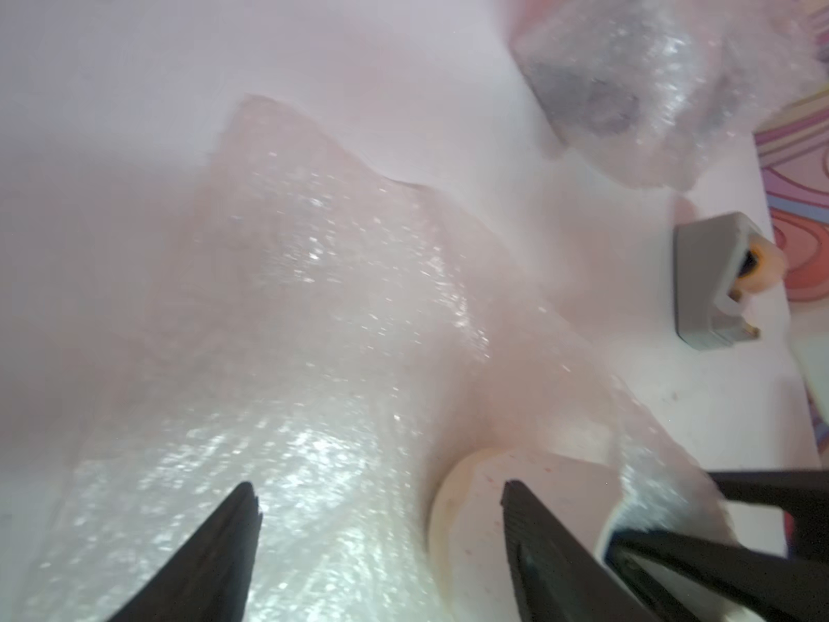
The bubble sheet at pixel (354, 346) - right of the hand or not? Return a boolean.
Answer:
false
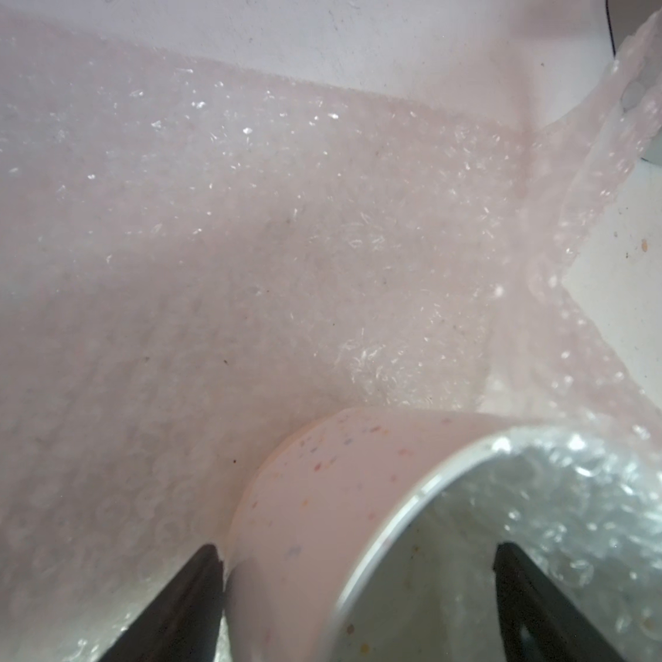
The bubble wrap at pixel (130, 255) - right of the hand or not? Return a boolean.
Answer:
false
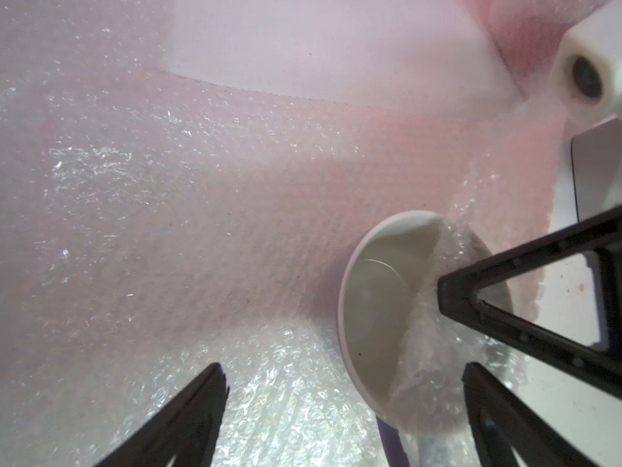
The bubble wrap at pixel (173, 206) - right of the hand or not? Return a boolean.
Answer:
false
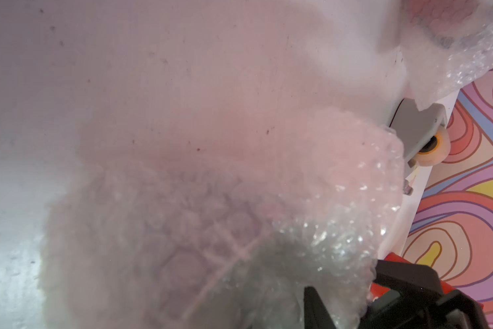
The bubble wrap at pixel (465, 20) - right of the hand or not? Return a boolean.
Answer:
true
